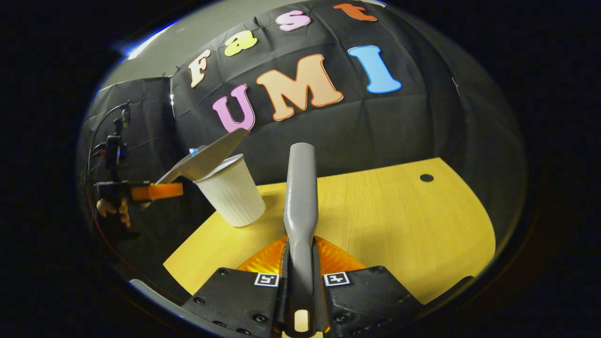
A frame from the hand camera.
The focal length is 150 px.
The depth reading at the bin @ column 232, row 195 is 420 mm.
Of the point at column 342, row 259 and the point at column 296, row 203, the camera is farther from the point at column 296, row 203.
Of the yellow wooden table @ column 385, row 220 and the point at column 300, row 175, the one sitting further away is the yellow wooden table @ column 385, row 220.
